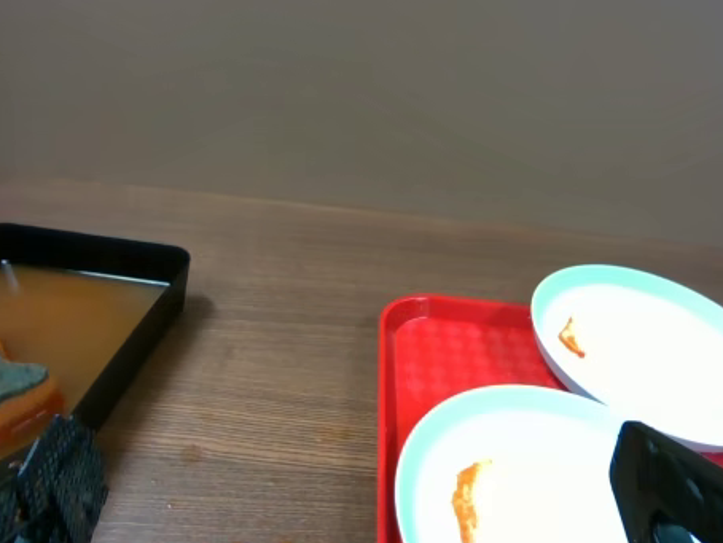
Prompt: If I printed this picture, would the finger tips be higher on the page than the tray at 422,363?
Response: no

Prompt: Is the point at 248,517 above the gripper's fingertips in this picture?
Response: no

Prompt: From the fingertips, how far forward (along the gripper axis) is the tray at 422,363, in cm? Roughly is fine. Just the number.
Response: 24

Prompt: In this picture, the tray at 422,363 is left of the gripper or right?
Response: right

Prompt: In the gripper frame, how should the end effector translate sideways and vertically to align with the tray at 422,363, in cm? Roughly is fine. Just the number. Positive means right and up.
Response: 5, -16

